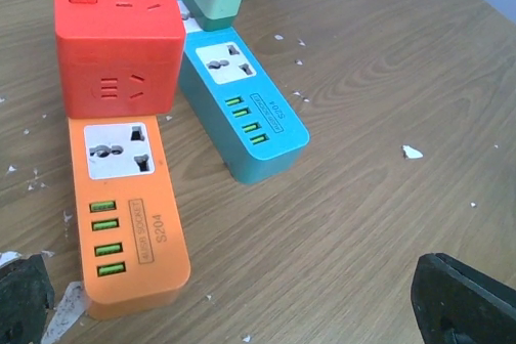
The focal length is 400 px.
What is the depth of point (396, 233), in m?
0.276
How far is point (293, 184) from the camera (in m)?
0.274
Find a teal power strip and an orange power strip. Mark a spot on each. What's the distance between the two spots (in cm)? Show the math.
Teal power strip: pixel (260, 136), depth ≈ 25.3 cm
Orange power strip: pixel (132, 246), depth ≈ 18.9 cm
Difference across the image ≈ 8.4 cm
Depth difference = 25.3 − 18.9 = 6.4 cm
Total distance = √(difference across the image² + depth difference²) = √(8.4² + 6.4²) = 10.6 cm
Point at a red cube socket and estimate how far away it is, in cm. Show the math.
Position in the image: (121, 32)
Edge pixels: (56, 39), (184, 34)
Span in the image = √((184 − 56)² + (39 − 34)²) = 128 px
Real span ≈ 5.7 cm
Distance from the camera = focal length × real span / span in the image = 400 × 5.7 / 128 = 17.8 cm
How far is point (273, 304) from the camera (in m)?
0.224
